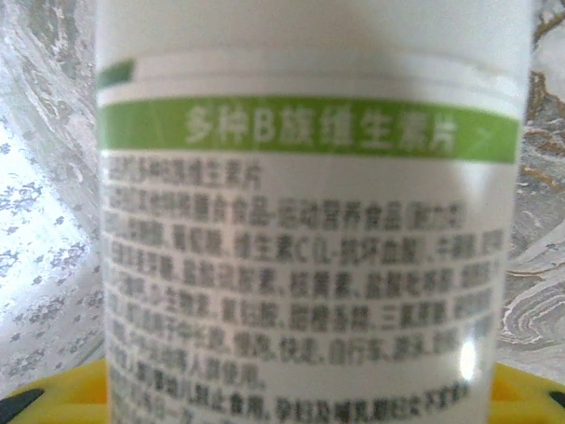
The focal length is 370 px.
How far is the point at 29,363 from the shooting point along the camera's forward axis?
20.83 inches

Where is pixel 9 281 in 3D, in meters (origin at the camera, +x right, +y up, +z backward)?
(-0.337, -0.086, -0.451)

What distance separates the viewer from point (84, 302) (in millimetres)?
567

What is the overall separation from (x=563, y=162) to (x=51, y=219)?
0.521 metres

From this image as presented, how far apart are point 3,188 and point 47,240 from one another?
9.3 cm

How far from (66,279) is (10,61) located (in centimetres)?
35.5

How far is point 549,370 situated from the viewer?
13.2 cm

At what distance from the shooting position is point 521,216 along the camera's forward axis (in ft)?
0.327

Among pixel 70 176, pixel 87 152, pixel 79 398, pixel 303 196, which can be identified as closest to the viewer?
pixel 303 196

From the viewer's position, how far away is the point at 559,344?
0.121 meters

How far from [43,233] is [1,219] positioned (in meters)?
0.055

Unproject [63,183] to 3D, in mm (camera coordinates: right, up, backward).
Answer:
(-231, 30, -387)

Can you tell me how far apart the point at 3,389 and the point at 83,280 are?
17.9cm

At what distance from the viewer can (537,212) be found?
0.096 meters

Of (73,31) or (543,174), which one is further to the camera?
(73,31)

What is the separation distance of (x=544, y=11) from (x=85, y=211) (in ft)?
1.445

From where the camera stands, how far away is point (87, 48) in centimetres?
18.1

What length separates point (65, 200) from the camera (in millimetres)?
442

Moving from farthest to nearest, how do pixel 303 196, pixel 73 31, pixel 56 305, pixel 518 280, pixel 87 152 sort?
pixel 56 305 → pixel 87 152 → pixel 73 31 → pixel 518 280 → pixel 303 196

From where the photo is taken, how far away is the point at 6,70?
10.53 inches

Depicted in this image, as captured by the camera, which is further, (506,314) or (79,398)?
(506,314)

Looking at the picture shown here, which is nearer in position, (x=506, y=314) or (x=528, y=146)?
(x=528, y=146)

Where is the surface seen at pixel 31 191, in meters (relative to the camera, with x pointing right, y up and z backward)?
(-0.292, 0.024, -0.425)
